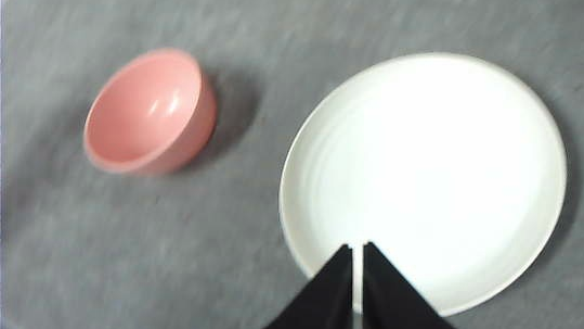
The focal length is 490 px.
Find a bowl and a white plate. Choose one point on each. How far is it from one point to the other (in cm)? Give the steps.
Bowl: at (153, 115), depth ≈ 48.2 cm
White plate: at (431, 159), depth ≈ 36.7 cm
Difference across the image ≈ 25.9 cm
Depth difference = 48.2 - 36.7 = 11.5 cm
Distance = sqrt(difference across the image^2 + depth difference^2) = sqrt(25.9^2 + 11.5^2) = 28.3 cm
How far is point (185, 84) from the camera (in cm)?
46.8
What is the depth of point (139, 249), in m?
0.426
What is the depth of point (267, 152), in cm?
42.8
